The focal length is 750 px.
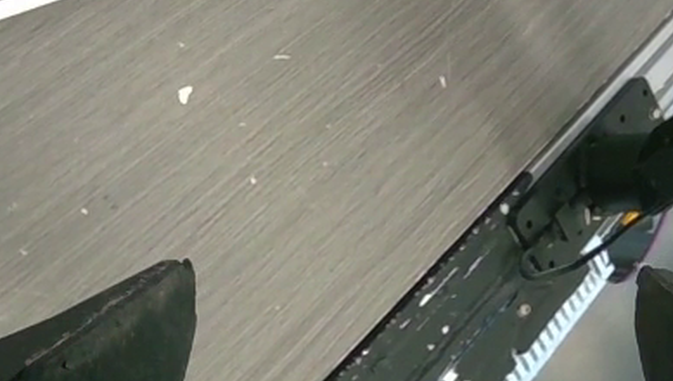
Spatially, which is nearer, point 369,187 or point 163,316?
point 163,316

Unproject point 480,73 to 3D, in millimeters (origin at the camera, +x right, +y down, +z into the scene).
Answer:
(106, -86, 541)

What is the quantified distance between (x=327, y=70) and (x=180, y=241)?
14.0 cm

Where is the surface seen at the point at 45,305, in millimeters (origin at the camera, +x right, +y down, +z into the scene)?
(-144, 58, 395)

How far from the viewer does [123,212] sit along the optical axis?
414 millimetres

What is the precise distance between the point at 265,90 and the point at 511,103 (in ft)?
0.665

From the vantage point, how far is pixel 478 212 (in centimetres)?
54.2

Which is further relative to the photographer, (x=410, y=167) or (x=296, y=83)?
(x=410, y=167)

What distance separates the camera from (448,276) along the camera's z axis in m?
0.527

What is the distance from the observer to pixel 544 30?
1.886 ft

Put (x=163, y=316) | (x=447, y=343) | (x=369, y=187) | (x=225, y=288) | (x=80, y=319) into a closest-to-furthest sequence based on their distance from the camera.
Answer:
(x=80, y=319), (x=163, y=316), (x=225, y=288), (x=369, y=187), (x=447, y=343)

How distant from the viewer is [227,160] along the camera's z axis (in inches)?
17.47

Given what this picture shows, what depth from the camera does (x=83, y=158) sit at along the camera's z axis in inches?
15.90

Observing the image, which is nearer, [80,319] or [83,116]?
[80,319]

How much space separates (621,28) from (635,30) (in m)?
0.019

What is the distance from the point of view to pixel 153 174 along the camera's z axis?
422mm

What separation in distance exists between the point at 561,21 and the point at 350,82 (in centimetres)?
21.0

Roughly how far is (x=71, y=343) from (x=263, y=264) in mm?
354

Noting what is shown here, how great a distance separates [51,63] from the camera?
0.395m

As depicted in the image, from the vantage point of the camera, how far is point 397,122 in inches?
19.85

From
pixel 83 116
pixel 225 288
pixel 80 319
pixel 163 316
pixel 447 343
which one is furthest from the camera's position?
pixel 447 343

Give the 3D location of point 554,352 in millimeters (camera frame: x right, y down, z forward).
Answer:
(174, 129, 581)

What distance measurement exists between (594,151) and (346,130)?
21.5 centimetres
